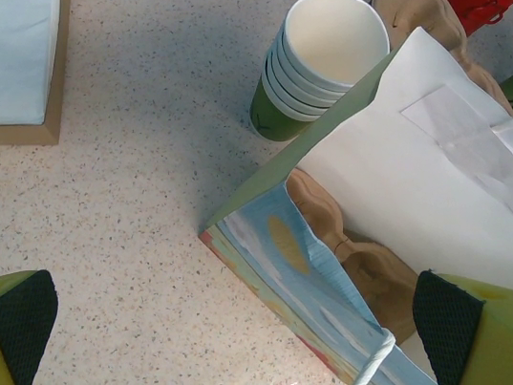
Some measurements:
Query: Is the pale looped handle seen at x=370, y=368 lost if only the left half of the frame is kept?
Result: yes
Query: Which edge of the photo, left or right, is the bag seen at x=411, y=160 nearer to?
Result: right
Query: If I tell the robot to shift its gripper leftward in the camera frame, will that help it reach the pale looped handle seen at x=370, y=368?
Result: no
